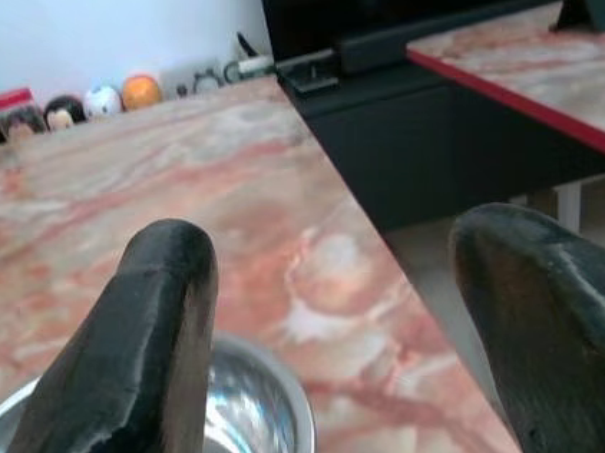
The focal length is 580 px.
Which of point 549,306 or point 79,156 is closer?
point 549,306

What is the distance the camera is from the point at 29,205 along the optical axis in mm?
591

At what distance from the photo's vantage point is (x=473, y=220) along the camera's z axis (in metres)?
0.10

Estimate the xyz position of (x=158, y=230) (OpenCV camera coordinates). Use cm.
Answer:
(-2.3, 0.1, 9.2)

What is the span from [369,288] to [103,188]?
36.2 cm

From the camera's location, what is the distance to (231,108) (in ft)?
2.59

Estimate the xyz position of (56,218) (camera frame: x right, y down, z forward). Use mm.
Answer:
(-235, -7, 539)

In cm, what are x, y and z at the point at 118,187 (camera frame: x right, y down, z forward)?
(-19.0, -4.0, 58.6)

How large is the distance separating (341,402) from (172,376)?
0.666 ft

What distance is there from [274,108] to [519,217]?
0.68m

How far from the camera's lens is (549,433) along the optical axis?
0.247 ft

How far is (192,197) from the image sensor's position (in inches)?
20.47

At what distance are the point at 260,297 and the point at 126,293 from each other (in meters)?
0.28

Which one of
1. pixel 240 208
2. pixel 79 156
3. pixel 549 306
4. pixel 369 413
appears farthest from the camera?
pixel 79 156

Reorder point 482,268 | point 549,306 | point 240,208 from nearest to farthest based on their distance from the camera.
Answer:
1. point 549,306
2. point 482,268
3. point 240,208

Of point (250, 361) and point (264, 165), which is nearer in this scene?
point (250, 361)

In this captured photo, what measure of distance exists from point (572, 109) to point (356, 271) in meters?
0.30

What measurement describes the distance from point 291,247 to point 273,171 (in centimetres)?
15.8

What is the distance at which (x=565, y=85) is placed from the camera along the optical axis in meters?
0.59

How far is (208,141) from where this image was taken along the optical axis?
2.207 ft

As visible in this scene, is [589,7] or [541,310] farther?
[589,7]

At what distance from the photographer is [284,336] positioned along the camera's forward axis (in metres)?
0.30

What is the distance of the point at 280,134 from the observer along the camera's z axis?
64.2cm
